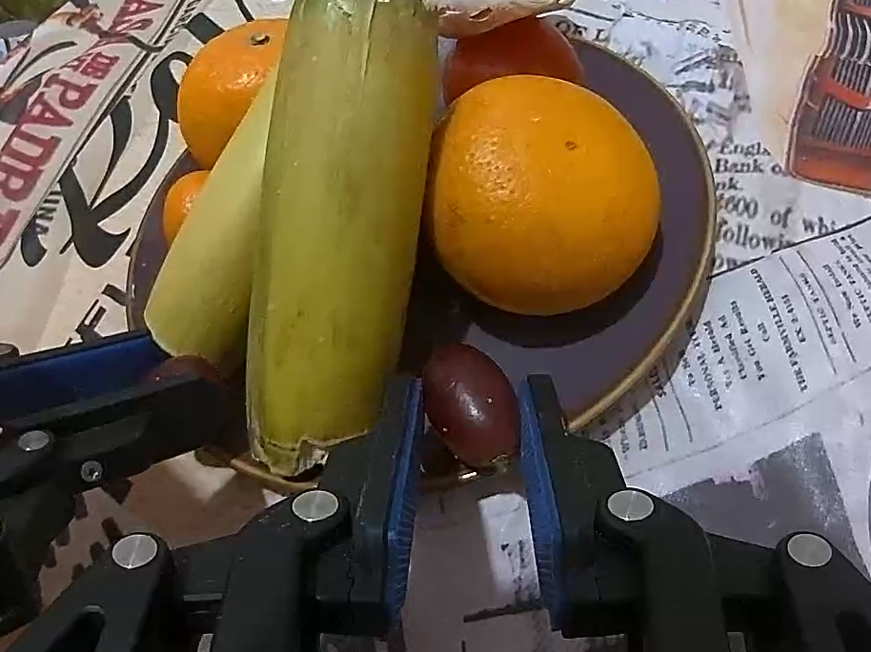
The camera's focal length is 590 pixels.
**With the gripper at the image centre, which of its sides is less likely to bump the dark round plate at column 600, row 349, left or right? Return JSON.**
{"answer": "left"}

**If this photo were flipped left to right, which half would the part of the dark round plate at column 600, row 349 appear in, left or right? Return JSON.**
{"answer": "left"}

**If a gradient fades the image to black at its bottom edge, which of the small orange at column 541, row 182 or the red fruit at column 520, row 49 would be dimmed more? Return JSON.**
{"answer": "the small orange"}

